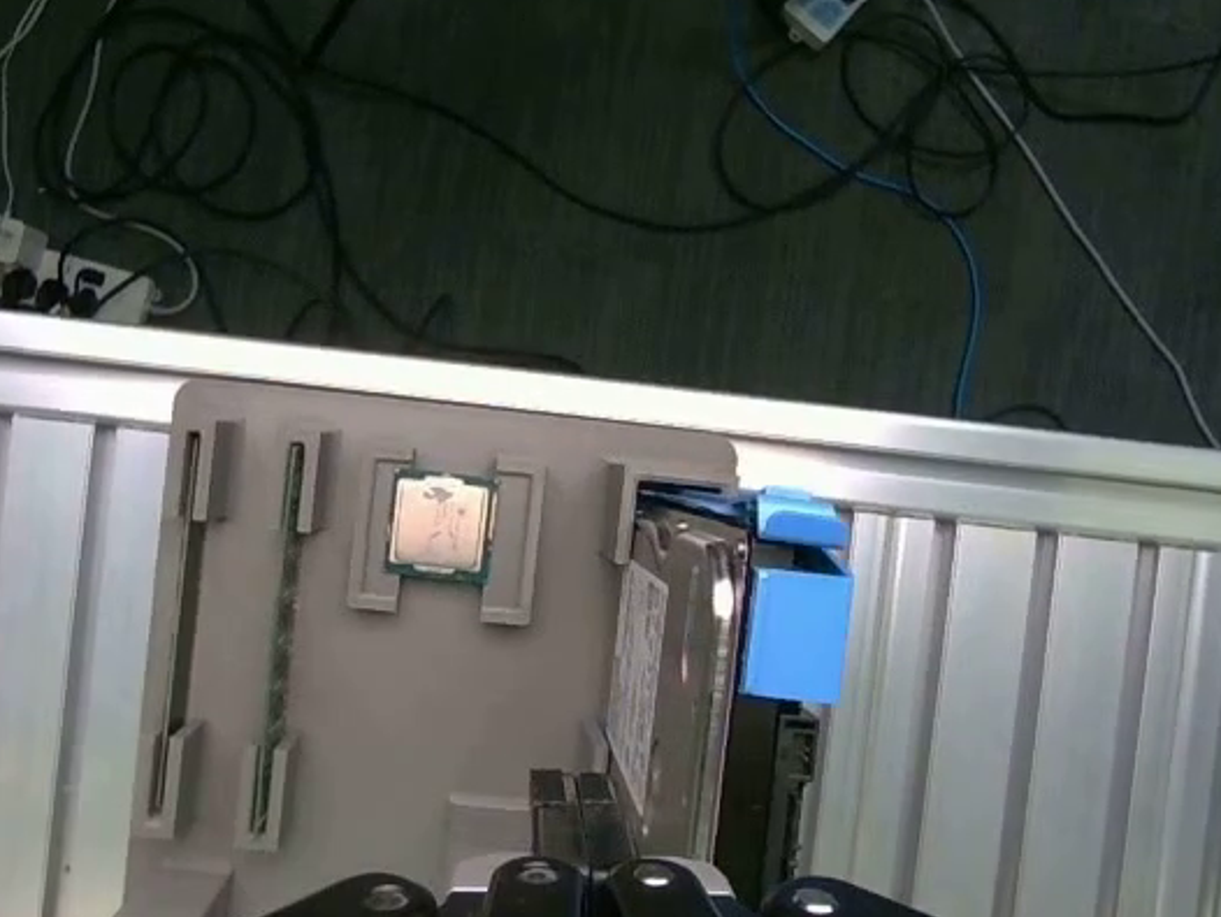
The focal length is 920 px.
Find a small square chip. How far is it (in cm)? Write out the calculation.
Location: (442, 511)
Endpoints: (436, 576), (447, 475)
Size in pixels = sqrt((447 - 436)^2 + (576 - 475)^2) = 102 px
Real size ≈ 3.6 cm
Distance = focal length * real size / size in pixels = 920 * 3.6 / 102 = 32.5 cm
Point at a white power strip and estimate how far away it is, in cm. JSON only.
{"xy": [818, 12], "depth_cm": 110.7}
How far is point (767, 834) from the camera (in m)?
0.189
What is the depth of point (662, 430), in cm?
33.4
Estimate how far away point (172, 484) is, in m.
0.309
